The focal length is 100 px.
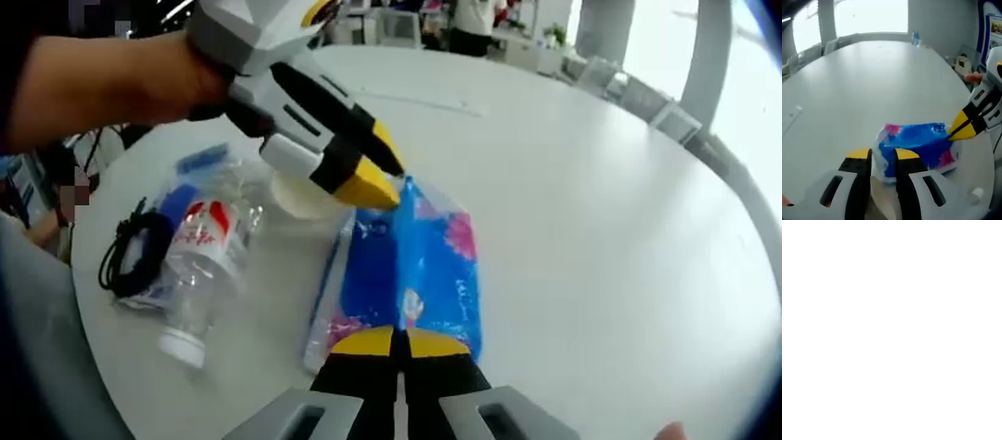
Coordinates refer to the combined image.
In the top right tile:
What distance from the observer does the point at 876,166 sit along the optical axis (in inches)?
5.35

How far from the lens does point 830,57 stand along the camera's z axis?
2.093ft

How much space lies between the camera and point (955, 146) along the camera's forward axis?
0.519 feet

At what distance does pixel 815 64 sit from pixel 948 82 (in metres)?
0.91

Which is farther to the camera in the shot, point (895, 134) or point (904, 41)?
point (904, 41)

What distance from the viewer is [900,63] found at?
454mm

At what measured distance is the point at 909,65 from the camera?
44.4 cm

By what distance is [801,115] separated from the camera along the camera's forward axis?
0.622 ft

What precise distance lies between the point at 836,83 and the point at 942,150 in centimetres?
36.6

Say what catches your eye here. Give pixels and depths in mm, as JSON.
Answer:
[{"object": "blue tissue packet", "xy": [924, 142], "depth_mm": 126}, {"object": "small bottle", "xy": [917, 38], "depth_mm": 986}, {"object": "white table", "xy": [868, 82], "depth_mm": 307}]

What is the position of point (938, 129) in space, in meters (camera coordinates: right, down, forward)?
(0.078, 0.032, 0.147)

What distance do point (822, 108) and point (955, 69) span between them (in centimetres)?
174.6

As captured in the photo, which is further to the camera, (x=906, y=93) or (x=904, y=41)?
(x=904, y=41)

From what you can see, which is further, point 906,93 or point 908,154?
point 906,93

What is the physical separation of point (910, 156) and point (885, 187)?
7.7 cm

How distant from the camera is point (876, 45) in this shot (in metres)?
0.94

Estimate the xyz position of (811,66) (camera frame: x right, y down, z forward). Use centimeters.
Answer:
(-62.5, -34.4, 51.3)

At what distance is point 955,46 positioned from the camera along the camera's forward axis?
138.0 centimetres
